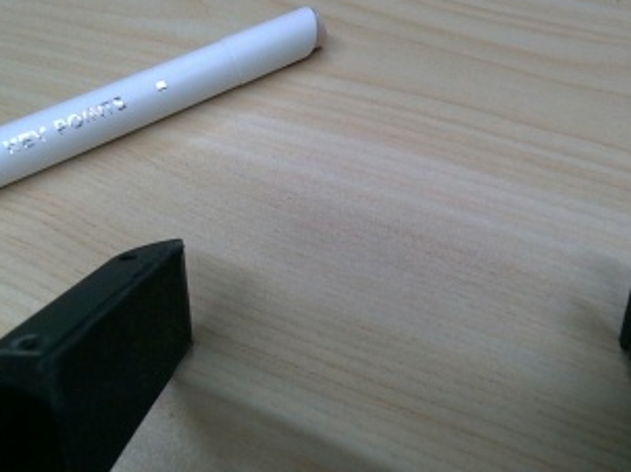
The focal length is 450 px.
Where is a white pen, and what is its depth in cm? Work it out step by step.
Pixel: (5, 154)
Opposite edges: (105, 85), (125, 131)
Size in the image = sqrt((125 - 105)**2 + (131 - 85)**2) = 50 px
Actual size ~ 1.2 cm
Distance = focal length * actual size / size in the image = 450 * 1.2 / 50 = 10.8 cm
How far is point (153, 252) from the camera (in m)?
0.073
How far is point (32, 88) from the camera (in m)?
0.131
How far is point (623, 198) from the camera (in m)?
0.113
